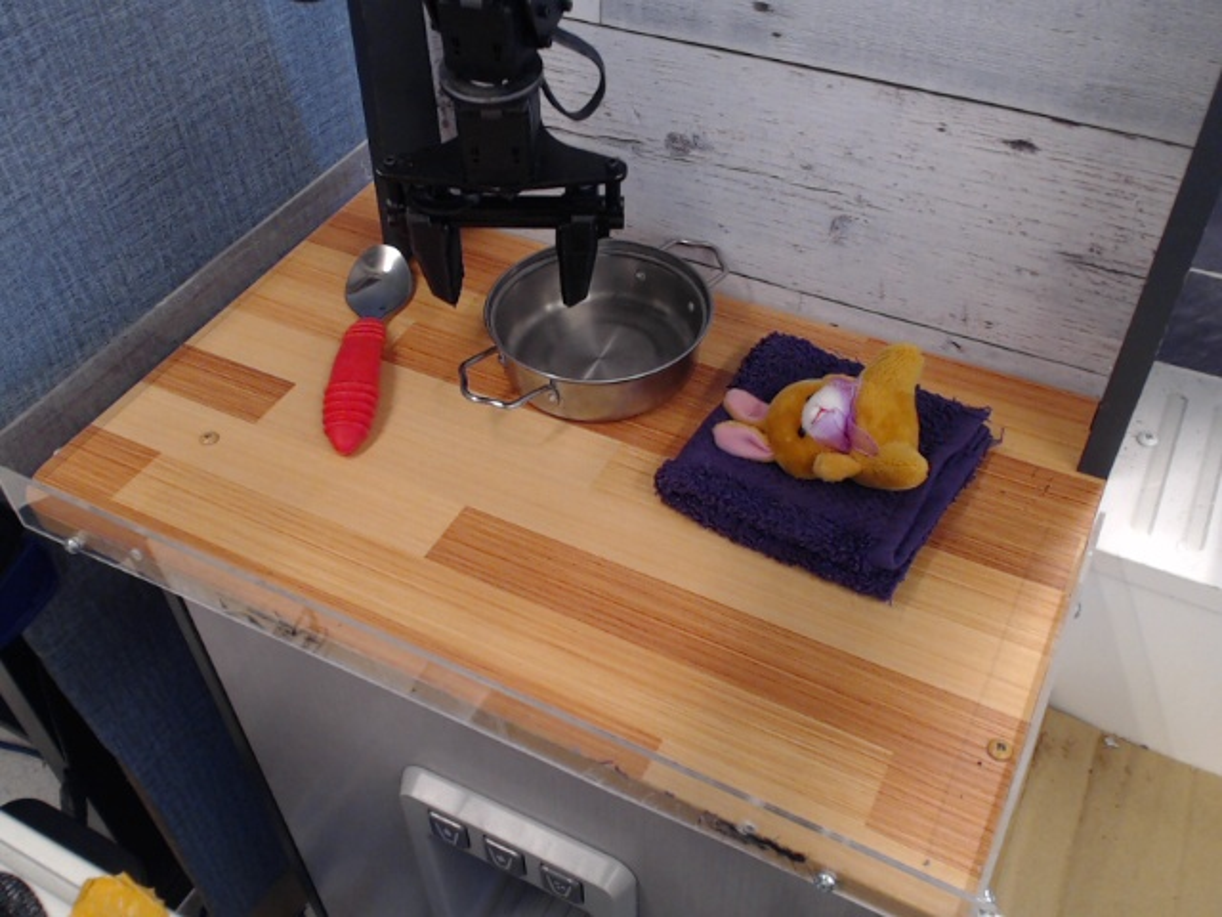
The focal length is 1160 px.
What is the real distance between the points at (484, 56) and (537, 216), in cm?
8.2
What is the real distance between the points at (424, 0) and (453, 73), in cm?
2.7
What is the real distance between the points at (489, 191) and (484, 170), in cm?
0.9
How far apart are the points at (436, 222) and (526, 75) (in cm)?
7.6
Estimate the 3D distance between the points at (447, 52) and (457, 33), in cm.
1.0
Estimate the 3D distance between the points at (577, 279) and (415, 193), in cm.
7.7
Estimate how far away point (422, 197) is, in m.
0.480
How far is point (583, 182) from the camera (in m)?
0.468
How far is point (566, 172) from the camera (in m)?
0.471
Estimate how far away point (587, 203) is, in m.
0.480
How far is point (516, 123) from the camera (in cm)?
44.3
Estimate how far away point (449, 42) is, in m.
0.420
